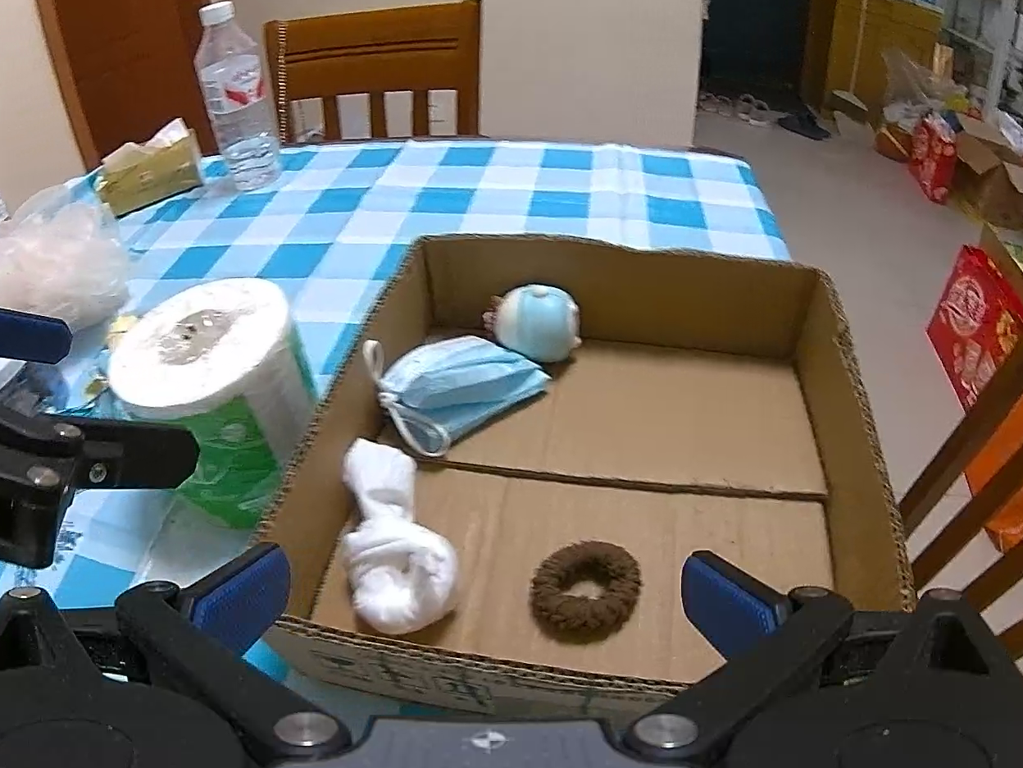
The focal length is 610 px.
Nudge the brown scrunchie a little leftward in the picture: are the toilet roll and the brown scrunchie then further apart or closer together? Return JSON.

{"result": "closer together"}

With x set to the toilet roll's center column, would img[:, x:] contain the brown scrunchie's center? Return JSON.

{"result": "yes"}

